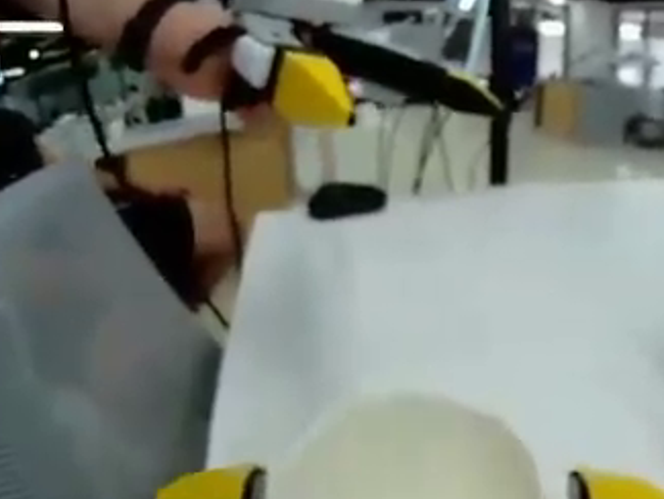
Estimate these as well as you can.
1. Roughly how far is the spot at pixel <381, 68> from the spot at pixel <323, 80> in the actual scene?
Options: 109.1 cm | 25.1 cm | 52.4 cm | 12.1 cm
12.1 cm
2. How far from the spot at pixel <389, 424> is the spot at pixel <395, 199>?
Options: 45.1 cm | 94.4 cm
45.1 cm
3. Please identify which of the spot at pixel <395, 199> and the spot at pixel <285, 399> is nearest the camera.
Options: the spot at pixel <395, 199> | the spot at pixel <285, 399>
the spot at pixel <285, 399>
